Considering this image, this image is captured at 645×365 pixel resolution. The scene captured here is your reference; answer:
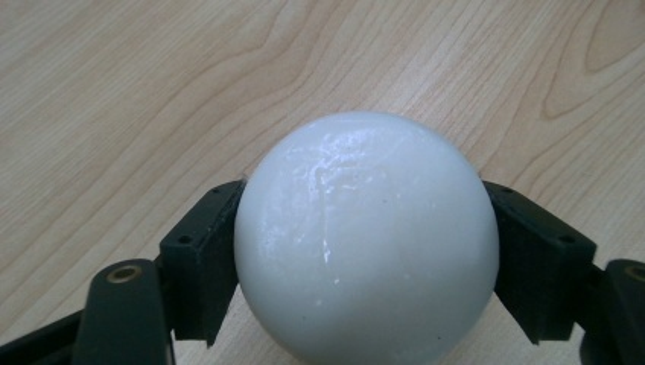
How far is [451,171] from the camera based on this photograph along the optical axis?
0.077 meters

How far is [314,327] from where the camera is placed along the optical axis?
6.9 centimetres

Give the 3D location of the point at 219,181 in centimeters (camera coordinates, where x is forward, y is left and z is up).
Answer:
(14.0, 4.4, 0.0)

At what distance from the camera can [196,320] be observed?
2.78 inches

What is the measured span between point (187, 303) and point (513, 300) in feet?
0.246

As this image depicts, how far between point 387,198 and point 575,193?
9.9 centimetres

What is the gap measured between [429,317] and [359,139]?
4.2cm

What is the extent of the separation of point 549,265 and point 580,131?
0.093m

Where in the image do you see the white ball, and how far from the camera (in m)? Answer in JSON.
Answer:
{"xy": [365, 234], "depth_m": 0.070}

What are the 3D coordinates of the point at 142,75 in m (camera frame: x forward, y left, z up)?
(0.156, 0.086, 0.051)

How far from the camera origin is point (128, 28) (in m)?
0.163

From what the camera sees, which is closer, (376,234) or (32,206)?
(376,234)

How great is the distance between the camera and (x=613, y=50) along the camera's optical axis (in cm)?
13.7

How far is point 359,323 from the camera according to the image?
0.223 feet

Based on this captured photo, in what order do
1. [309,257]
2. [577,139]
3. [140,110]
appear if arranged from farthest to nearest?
[140,110] > [577,139] > [309,257]

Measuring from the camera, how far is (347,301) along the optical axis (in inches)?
2.68

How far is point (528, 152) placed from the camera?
5.15 inches

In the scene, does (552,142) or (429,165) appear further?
(552,142)
